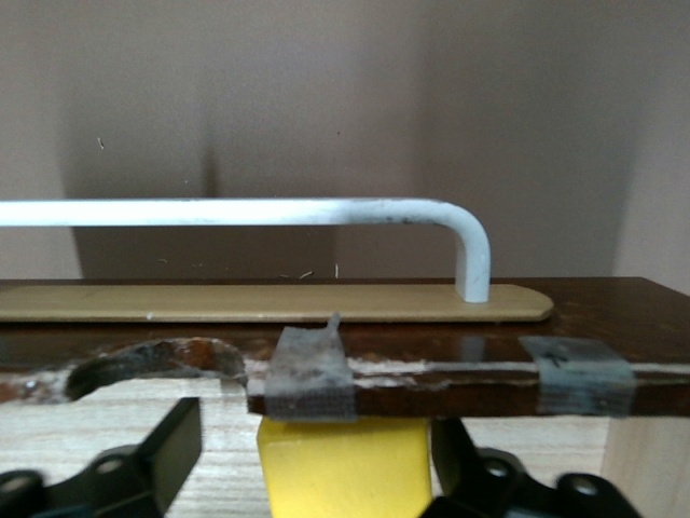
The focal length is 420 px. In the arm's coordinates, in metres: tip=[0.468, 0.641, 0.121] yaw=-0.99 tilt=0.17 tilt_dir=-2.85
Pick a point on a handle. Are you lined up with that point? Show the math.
Handle: pixel (281, 210)
Spot straight below the gripper: (320, 412)
Error right in the picture ≈ -0.006 m
Error up in the picture ≈ 0.084 m
Picture right, in the arm's axes = (cos(yaw), sin(yaw)) = (cos(-0.99), sin(-0.99)) = (0.549, -0.836)
Picture up, in the arm's axes = (-sin(yaw), cos(yaw)) = (0.836, 0.549)
Move = error right × picture right + error up × picture up = -0.006 × (0.549, -0.836) + 0.084 × (0.836, 0.549) = (0.067, 0.051) m
New position = tip + move = (0.468, 0.641) + (0.067, 0.051) = (0.535, 0.692) m
Distance to move = √(0.067² + 0.051²) = 0.084 m
Lined up (within 0.02 m)? 0.084 ≥ 0.02, so no
